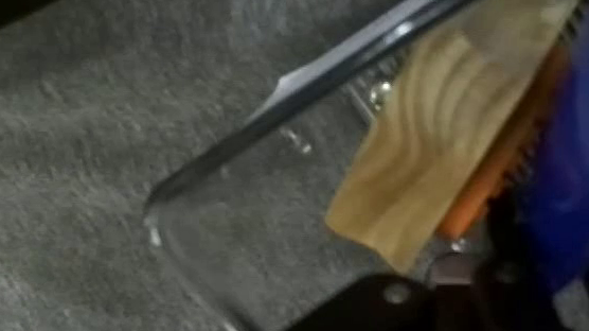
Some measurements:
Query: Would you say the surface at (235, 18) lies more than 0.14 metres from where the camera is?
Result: yes
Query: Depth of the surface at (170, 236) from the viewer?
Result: 0.233 metres
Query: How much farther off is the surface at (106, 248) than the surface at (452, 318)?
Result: 0.119 metres
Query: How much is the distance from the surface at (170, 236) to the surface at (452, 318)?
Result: 0.126 metres
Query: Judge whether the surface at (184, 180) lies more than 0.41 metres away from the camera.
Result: no
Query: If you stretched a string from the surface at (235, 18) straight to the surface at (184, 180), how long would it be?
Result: 0.050 metres
